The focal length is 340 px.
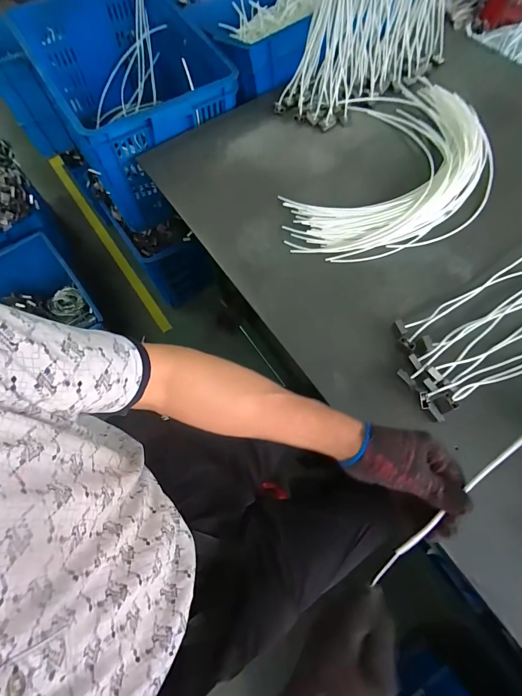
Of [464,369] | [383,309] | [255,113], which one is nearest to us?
[464,369]

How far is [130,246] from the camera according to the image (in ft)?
4.345

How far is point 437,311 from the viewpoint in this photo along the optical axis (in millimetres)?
644

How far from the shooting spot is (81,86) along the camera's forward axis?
119.6cm

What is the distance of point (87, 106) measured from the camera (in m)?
1.260

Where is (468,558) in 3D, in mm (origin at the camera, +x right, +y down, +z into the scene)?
(300, 305, 493)

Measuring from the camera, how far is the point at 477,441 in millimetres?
548

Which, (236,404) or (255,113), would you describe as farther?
(255,113)

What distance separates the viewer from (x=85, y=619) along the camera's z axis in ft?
0.796

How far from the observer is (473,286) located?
2.216ft

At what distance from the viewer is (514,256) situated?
0.691 m

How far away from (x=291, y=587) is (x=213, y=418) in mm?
276

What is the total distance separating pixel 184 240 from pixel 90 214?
854 millimetres

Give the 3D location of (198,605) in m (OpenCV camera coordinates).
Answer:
(-0.073, 0.303, 0.400)

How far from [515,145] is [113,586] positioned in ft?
3.784

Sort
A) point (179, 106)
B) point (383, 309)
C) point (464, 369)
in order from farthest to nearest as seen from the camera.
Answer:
1. point (179, 106)
2. point (383, 309)
3. point (464, 369)

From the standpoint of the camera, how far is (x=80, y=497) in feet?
0.835

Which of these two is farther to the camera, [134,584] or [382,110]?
[382,110]

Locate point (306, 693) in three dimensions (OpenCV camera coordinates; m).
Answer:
(0.044, 0.329, 0.324)

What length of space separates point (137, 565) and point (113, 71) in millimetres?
1612

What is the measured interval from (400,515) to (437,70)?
1.227 m

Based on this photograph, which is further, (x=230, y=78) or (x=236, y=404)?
(x=230, y=78)

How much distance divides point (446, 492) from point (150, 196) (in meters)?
1.139
